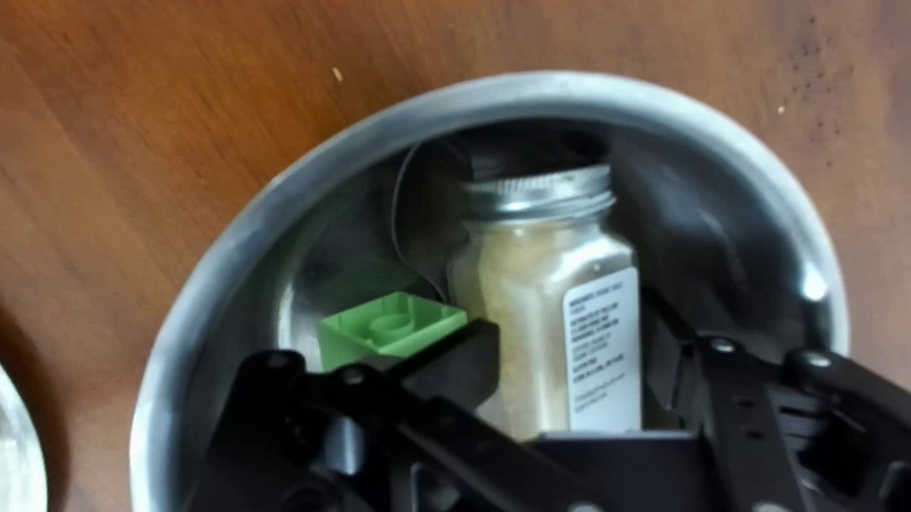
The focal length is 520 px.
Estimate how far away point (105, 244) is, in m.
0.15
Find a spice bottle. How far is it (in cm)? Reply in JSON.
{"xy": [540, 264], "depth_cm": 14.1}
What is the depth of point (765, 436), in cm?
8.7
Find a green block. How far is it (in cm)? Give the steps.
Position in the image: (391, 326)
Opposite edges: (319, 352), (453, 307)
Span in the image = √((453 - 319)² + (352 - 307)²) = 141 px
Physical span ≈ 4.1 cm
Distance from the camera = focal length · physical span / span in the image = 520 · 4.1 / 141 = 15.1 cm
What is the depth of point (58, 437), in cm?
16.5
